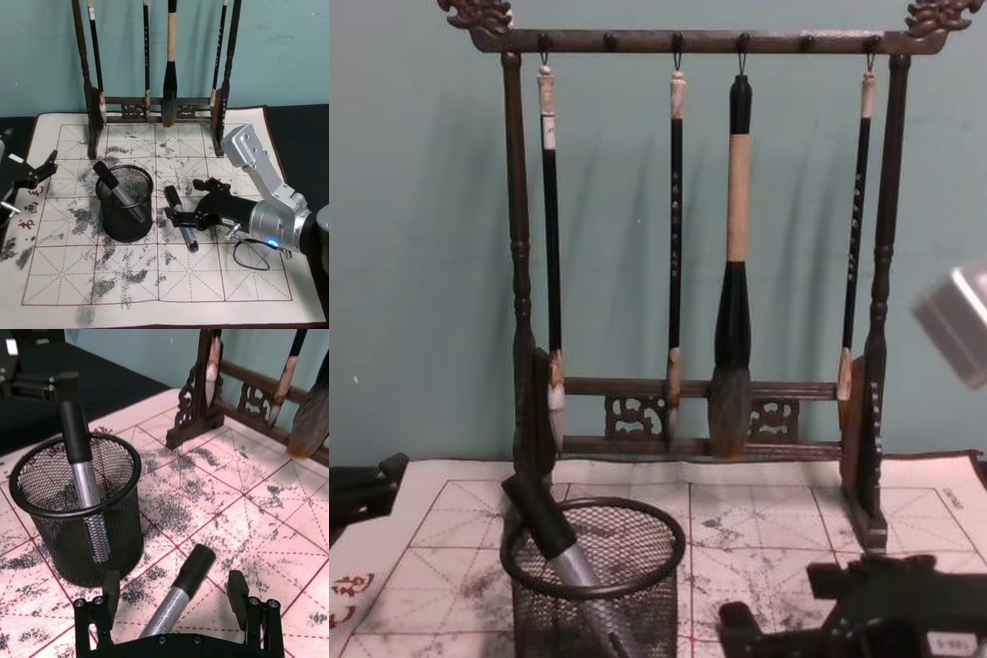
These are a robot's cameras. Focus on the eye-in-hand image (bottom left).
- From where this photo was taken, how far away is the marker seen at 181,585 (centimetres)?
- The camera is 20.7 centimetres from the marker seen at 181,585.
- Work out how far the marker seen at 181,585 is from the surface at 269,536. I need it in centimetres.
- They're about 10.6 centimetres apart.
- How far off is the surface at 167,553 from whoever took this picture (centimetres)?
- It's 24.5 centimetres away.
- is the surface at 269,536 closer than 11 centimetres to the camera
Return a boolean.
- False
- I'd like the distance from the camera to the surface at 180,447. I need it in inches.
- 14.2 inches or so.
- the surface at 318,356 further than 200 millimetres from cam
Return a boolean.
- True
